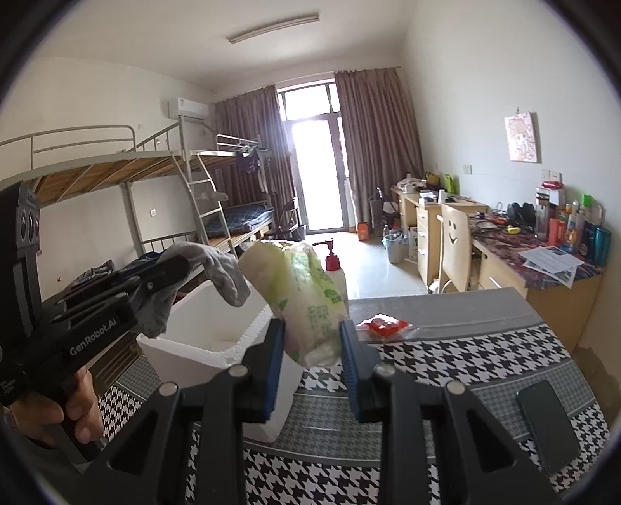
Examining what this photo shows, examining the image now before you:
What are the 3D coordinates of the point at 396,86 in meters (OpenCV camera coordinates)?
(1.362, -2.834, 2.812)

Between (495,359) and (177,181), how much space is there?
3628 mm

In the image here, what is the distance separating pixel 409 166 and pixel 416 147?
0.33 m

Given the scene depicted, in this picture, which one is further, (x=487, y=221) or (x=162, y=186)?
(x=162, y=186)

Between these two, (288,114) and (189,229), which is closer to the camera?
(189,229)

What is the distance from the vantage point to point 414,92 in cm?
260.1

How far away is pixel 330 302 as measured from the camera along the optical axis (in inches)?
4.69

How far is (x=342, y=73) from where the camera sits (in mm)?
2884

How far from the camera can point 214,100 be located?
11.060ft

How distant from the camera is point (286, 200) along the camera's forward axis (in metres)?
3.79

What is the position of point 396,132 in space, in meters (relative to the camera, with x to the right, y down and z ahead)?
(1.334, -2.066, 3.140)

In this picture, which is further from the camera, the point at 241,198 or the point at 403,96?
the point at 241,198

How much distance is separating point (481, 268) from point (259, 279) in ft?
3.43

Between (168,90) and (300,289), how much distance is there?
4008 millimetres

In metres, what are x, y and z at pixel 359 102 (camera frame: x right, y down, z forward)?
(0.758, -2.530, 3.048)

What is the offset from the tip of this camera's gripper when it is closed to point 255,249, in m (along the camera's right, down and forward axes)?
(-0.033, -0.045, 0.007)

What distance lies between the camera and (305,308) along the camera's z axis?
11.3 centimetres

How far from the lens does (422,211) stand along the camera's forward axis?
5.694 ft

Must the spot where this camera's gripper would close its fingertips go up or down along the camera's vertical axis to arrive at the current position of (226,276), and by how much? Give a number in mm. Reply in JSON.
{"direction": "up", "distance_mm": 26}

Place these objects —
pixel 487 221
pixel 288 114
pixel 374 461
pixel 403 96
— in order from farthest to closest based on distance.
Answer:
pixel 288 114 → pixel 403 96 → pixel 487 221 → pixel 374 461

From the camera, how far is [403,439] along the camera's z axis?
4.6 centimetres

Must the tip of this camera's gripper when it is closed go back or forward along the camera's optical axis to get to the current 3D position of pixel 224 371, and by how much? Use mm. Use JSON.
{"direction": "back", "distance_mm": 54}

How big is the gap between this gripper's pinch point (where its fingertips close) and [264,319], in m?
0.14

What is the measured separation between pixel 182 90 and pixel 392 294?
414.3cm

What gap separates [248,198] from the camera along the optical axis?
3934 mm

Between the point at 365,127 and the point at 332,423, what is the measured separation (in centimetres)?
383.7

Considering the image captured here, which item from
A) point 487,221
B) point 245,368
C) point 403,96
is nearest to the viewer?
point 245,368
